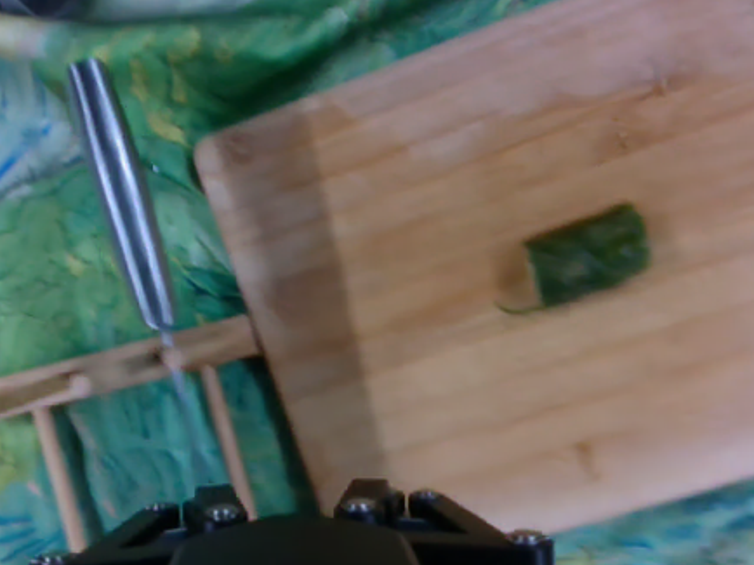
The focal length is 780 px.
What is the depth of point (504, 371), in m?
0.38
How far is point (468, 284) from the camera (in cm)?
37.9
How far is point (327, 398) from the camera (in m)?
0.39
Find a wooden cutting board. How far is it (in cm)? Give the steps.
Location: (652, 96)
Edge pixels: (508, 21), (647, 502)
Apparent span = √((647 − 508)² + (502 − 21)²) = 501 px
Actual span ≈ 23.6 cm
Distance from the camera = focal length × actual span / apparent span = 780 × 23.6 / 501 = 36.7 cm
